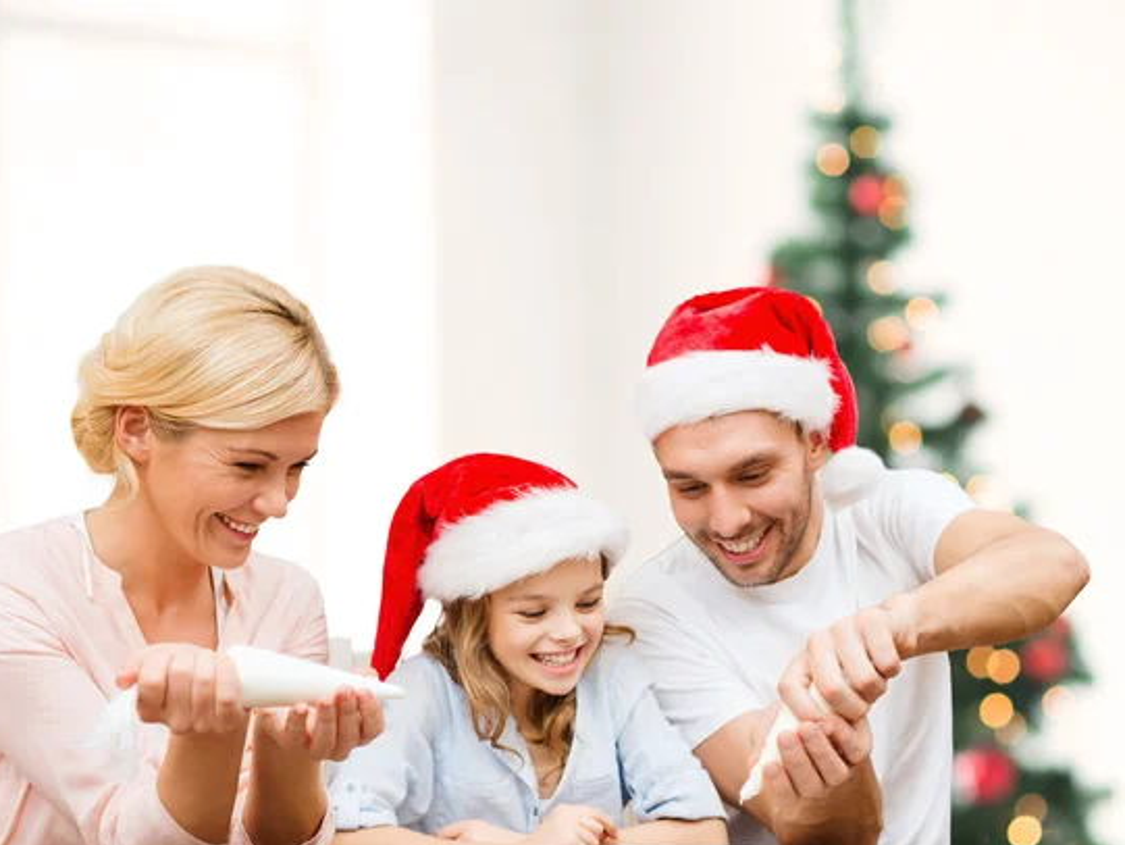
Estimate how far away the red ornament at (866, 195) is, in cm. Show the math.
Edge pixels: (866, 175), (866, 215)
True span ~ 8.7 cm
Span in the image = 215 - 175 = 40 px
Focal length ~ 1610 px
Depth = focal length * true span / span in the image = 1610 * 8.7 / 40 = 350.2 cm
